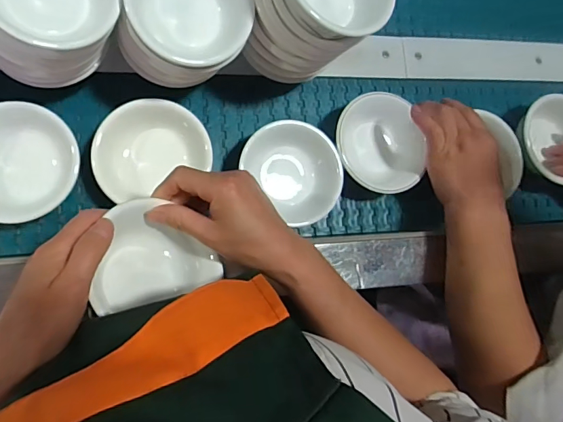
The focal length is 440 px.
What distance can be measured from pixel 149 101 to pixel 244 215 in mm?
172

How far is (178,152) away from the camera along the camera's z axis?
0.456 meters

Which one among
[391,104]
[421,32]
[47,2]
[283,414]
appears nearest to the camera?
[283,414]

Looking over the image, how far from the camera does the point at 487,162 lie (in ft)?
1.570

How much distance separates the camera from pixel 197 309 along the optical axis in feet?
0.851

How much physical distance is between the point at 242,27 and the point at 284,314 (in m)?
0.256

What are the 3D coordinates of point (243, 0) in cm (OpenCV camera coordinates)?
(-3.4, -19.0, 37.6)

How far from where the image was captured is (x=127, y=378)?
0.743ft

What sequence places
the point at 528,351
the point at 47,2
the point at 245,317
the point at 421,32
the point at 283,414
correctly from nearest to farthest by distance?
1. the point at 283,414
2. the point at 245,317
3. the point at 47,2
4. the point at 528,351
5. the point at 421,32

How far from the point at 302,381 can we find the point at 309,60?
296 millimetres

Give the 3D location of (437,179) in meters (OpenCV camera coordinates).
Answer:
(0.166, -0.036, 0.490)

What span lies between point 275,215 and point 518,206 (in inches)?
15.41

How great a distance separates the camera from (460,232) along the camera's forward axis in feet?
1.554

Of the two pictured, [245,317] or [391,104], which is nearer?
[245,317]

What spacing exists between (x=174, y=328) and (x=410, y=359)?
22.7 cm

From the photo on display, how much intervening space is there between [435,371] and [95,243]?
0.981 ft

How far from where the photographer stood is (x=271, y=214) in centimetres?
34.9

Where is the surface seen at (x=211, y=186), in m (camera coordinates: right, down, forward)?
(-0.054, -0.019, 0.331)

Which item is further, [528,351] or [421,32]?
[421,32]

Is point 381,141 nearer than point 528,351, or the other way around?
point 528,351

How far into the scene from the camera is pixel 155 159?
1.478ft

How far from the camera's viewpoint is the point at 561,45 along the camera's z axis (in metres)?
0.619

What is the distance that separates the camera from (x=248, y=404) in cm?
21.3
